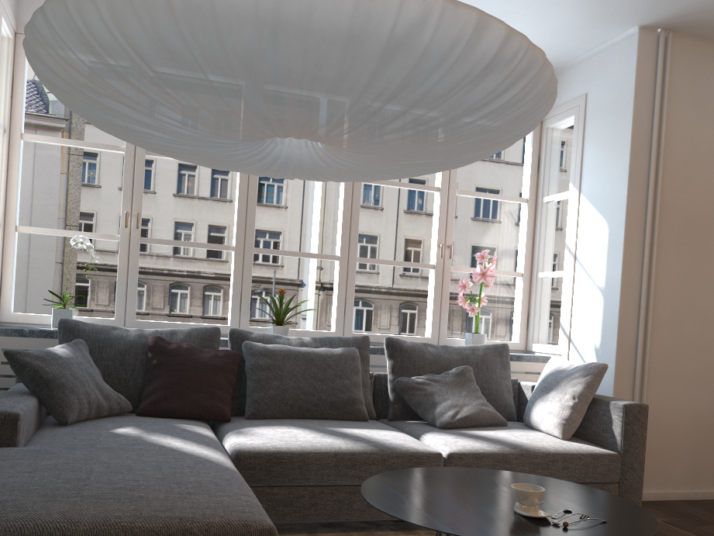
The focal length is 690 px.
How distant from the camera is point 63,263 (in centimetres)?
5659

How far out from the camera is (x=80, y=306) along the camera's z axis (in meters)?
57.3

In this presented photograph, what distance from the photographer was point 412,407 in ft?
12.1

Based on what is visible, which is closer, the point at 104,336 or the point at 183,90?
the point at 183,90

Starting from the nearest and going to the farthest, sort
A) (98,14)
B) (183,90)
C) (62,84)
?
(98,14) → (183,90) → (62,84)

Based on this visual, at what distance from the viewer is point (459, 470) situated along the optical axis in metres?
2.36

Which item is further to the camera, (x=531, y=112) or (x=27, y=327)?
(x=27, y=327)

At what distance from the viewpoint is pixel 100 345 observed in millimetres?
3412

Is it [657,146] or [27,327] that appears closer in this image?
[27,327]

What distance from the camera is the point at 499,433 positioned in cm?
347

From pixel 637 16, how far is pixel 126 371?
11.2 feet

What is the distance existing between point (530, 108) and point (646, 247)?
8.59ft

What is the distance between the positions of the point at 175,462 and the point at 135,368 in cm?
120

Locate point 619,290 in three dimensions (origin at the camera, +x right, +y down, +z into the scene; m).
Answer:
(1.54, 0.14, 4.08)

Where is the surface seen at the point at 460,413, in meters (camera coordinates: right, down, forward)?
(0.54, 0.76, 3.58)

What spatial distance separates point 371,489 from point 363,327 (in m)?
52.5

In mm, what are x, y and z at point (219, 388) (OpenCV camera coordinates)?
(-693, 602, 3388)

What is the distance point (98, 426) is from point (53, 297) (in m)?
58.5

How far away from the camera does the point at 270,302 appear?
189 ft

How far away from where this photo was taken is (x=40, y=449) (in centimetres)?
239

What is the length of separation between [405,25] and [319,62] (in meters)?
0.19

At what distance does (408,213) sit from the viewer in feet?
180

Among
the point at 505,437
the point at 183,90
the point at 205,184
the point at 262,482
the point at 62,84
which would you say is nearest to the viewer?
the point at 183,90
